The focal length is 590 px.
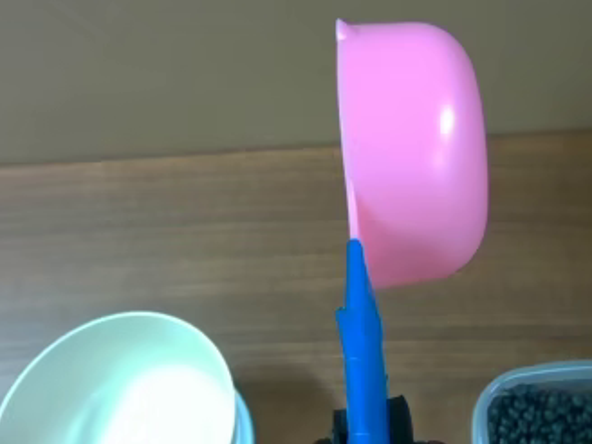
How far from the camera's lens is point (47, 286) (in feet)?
2.020

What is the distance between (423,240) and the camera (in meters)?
0.116

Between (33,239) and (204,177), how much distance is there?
0.185 meters

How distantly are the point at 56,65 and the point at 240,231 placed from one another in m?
0.229

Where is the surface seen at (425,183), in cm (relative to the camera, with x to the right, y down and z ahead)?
(2.5, -0.8, 11.2)

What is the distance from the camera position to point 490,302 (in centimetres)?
51.8

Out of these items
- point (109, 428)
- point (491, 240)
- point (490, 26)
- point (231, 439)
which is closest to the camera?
point (231, 439)

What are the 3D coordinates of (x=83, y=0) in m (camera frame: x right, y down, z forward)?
(-0.174, -0.185, 0.532)

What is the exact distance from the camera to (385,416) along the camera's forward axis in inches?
3.18

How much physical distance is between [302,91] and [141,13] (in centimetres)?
15.9

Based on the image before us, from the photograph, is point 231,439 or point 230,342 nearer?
point 231,439

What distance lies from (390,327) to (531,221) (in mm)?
182

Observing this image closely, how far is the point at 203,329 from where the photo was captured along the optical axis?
556 millimetres

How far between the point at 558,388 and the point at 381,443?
0.392 m

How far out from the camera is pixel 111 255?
2.043ft

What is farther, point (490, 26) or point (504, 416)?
point (490, 26)

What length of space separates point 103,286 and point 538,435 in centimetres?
42.7

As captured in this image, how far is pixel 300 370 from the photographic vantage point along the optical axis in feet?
1.689

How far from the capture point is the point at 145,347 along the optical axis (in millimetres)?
474

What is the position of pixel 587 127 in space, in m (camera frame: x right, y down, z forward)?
(0.320, -0.105, 0.609)

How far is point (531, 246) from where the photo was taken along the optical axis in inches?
21.39

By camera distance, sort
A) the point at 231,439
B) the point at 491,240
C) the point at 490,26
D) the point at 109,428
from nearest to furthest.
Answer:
the point at 231,439 → the point at 109,428 → the point at 490,26 → the point at 491,240

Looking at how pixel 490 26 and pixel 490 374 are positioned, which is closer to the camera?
pixel 490 374
